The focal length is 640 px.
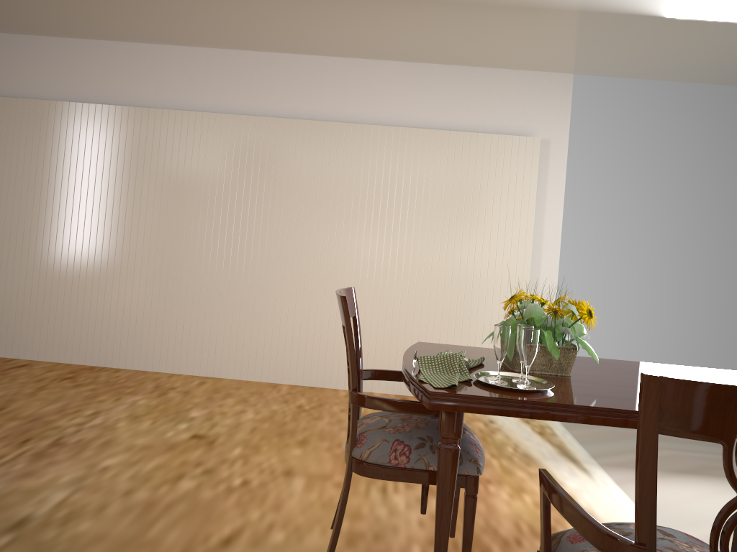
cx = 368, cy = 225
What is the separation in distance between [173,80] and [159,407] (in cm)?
243

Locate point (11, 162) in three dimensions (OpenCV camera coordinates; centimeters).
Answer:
(-269, -48, 478)

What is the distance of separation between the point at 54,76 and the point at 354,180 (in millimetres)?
2444

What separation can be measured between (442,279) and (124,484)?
102 inches

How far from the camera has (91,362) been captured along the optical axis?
4715 mm

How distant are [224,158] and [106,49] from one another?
1.27 metres

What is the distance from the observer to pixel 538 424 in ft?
13.5

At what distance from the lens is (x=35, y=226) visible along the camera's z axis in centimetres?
476

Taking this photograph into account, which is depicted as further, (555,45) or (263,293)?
(263,293)

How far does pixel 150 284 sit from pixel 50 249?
80cm

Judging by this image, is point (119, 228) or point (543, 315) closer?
point (543, 315)

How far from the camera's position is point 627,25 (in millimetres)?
3645

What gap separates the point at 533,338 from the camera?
5.16 ft

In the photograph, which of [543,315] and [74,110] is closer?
[543,315]

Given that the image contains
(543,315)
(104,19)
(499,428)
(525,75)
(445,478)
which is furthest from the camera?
(525,75)

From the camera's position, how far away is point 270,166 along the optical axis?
4.70 m

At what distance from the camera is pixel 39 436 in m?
3.13

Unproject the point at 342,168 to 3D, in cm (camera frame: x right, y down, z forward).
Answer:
(-19, -42, 467)

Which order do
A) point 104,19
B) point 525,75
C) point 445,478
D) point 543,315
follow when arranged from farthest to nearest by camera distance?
point 525,75 → point 104,19 → point 543,315 → point 445,478

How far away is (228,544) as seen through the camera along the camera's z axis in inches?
87.4

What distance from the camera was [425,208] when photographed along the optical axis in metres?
4.64

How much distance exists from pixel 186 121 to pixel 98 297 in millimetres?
1461

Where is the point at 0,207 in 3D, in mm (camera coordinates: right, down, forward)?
(-2764, -134, 4776)
